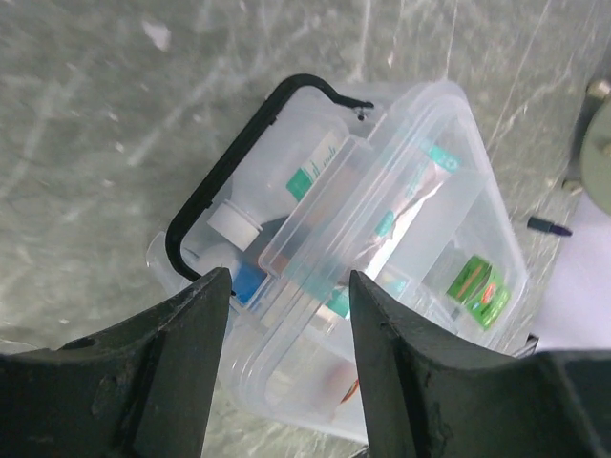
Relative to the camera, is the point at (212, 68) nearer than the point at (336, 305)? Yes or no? No
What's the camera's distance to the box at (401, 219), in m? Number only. 0.174
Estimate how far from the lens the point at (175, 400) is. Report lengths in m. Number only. 0.090
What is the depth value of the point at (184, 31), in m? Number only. 0.200
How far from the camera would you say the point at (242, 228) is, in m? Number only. 0.189
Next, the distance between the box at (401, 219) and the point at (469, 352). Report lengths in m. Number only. 0.110
